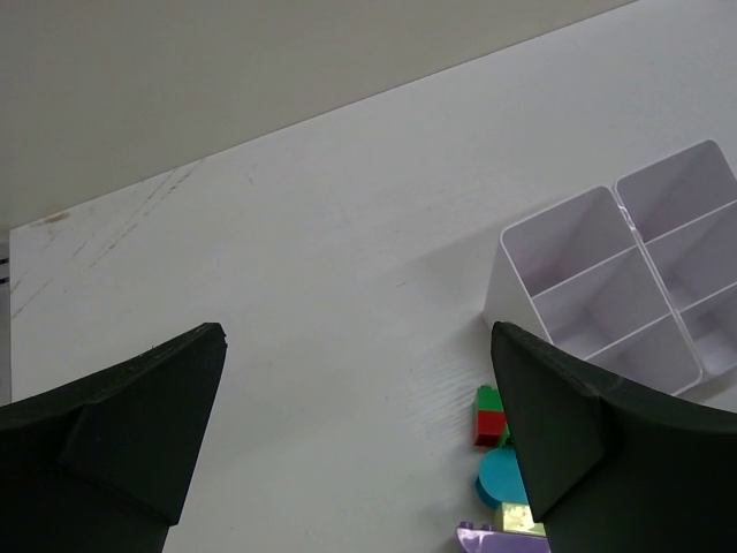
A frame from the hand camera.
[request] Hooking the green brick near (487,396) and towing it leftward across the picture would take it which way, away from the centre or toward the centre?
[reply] Toward the centre
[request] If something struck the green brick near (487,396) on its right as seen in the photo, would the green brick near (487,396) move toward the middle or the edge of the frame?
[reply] The middle
